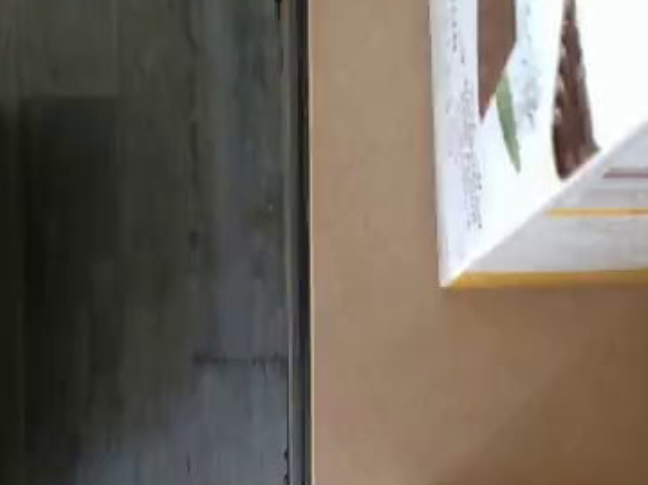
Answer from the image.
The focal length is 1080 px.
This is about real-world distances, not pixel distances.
(1) Calculate the distance from the spot at x=0, y=392 to the spot at x=358, y=343.
Solution: 29.6 inches
(2) am i right that the spot at x=0, y=392 is further from camera than the spot at x=378, y=402
Reply YES or NO.
Solution: YES
(3) Estimate how far from the lens the spot at x=603, y=36 is.
Solution: 4.6 inches
